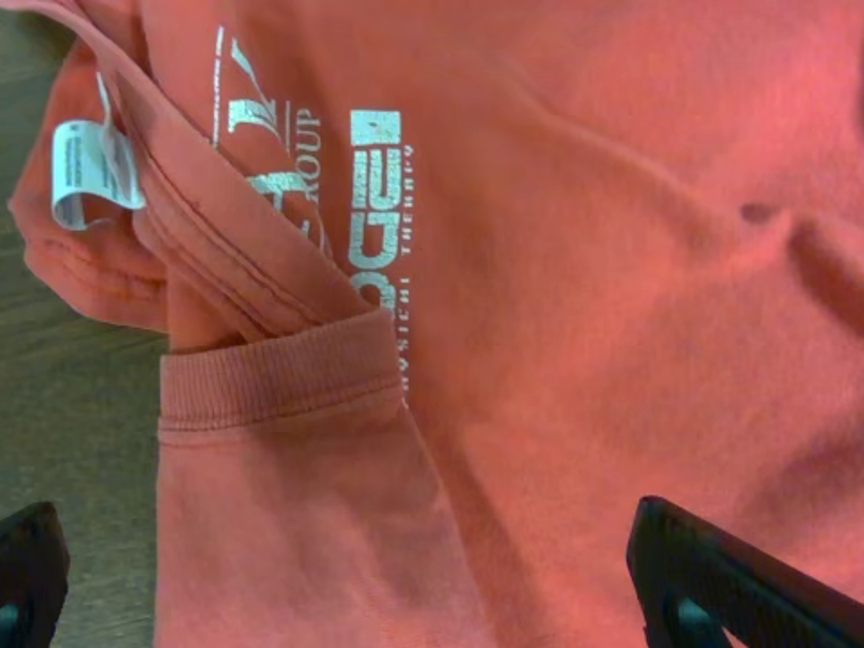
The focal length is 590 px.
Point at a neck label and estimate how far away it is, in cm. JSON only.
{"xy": [98, 171], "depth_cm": 16.4}
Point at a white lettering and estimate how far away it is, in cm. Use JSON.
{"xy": [355, 198], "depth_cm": 17.7}
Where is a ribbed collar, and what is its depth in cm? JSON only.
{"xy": [279, 368], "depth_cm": 14.6}
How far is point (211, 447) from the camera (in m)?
0.147
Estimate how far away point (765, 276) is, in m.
0.163
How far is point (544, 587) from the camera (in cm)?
14.8
